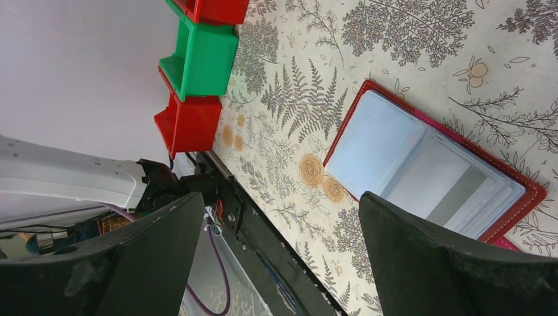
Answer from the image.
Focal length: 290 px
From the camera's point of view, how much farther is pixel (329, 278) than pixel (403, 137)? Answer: approximately 98 millimetres
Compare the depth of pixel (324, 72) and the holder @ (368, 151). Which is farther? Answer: pixel (324, 72)
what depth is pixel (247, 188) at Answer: approximately 465 millimetres
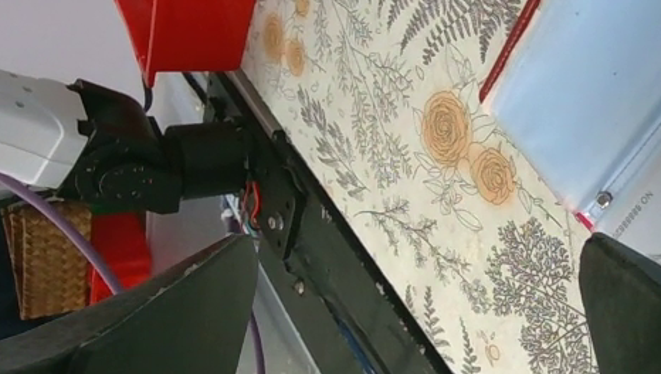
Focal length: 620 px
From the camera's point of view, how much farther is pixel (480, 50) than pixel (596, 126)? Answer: approximately 65 millimetres
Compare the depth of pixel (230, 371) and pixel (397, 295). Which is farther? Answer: pixel (397, 295)
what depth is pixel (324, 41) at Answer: approximately 416 millimetres
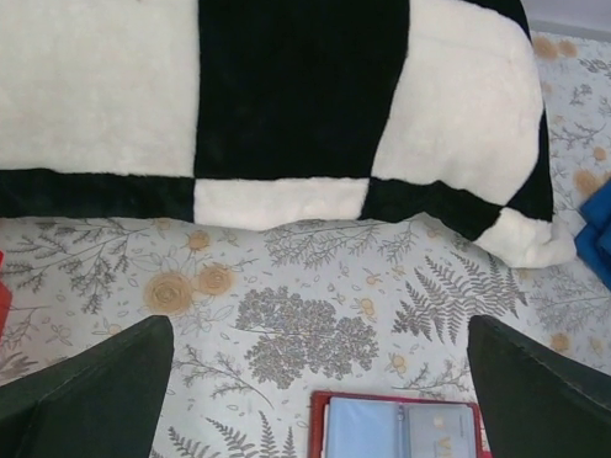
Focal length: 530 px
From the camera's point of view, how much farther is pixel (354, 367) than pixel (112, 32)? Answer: approximately 129 millimetres
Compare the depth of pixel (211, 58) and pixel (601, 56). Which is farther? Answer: pixel (601, 56)
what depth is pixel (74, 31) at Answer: approximately 332 millimetres
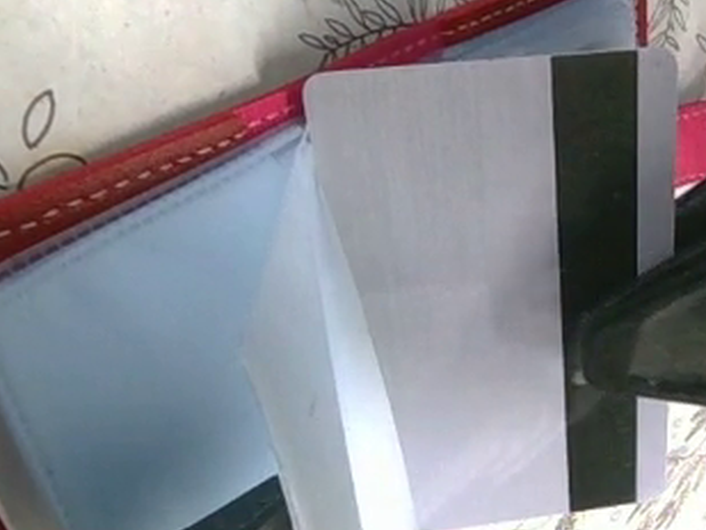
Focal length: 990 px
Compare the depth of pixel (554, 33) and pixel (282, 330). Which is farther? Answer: pixel (554, 33)
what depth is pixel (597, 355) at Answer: approximately 149 millimetres
